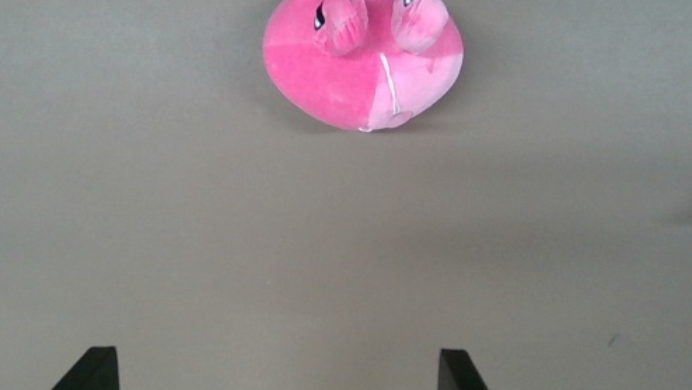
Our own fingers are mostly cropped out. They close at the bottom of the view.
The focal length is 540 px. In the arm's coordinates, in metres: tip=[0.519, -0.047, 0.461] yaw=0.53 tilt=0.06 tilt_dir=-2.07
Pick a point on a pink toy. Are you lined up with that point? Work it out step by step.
Pink toy: pixel (362, 46)
Where the gripper would land: (323, 183)
Offset right in the image: about 0.040 m
Offset up in the image: about 0.135 m
Image right, in the arm's axes = (cos(yaw), sin(yaw)) = (cos(0.53), sin(0.53)) = (0.863, 0.506)
Image up, in the arm's axes = (-sin(yaw), cos(yaw)) = (-0.506, 0.863)
Move = offset right * image right + offset up * image up = 0.040 * (0.863, 0.506) + 0.135 * (-0.506, 0.863) = (-0.034, 0.137) m
New position = tip + move = (0.519, -0.047) + (-0.034, 0.137) = (0.485, 0.090) m
Distance to move = sqrt((-0.034)^2 + 0.137^2) = 0.141 m
Lined up (within 0.02 m)? 0.141 >= 0.02, so no
